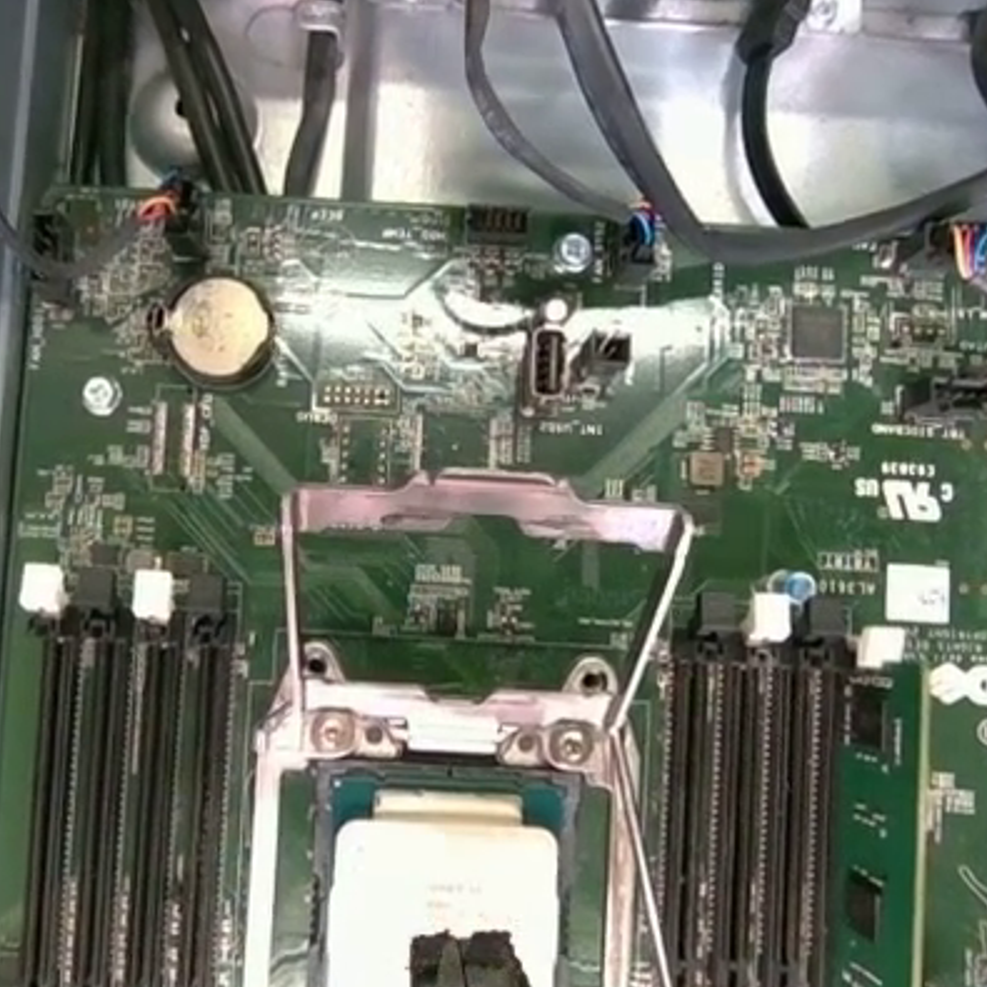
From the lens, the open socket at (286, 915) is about 193 mm away.
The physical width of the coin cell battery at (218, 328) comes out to 21 mm.
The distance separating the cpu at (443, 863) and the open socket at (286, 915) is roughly 33 mm.
